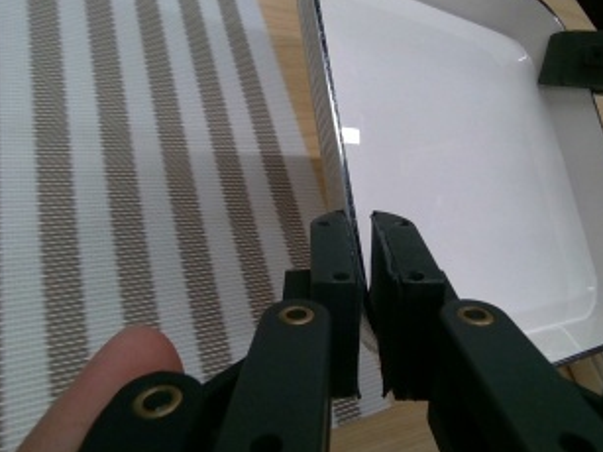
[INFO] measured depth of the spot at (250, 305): 6.7 inches
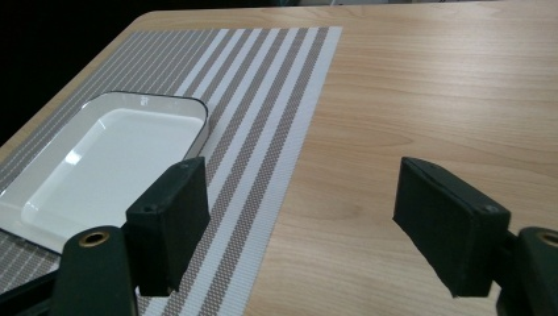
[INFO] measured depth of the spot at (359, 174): 7.7 inches
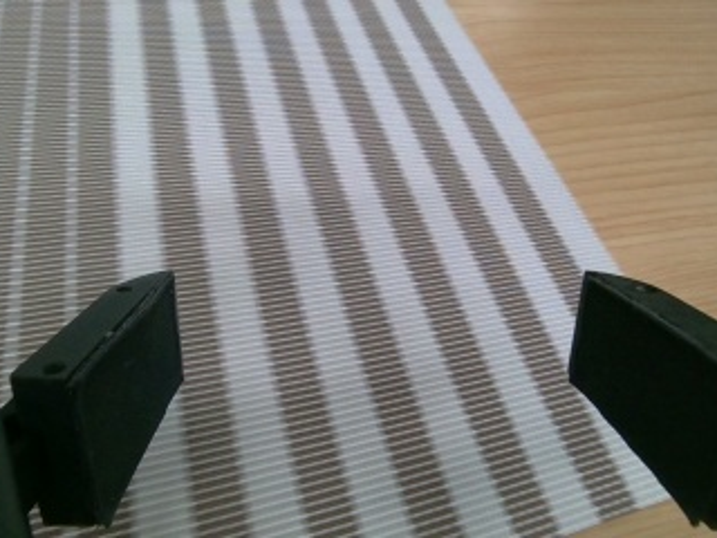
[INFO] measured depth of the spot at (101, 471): 2.5 inches
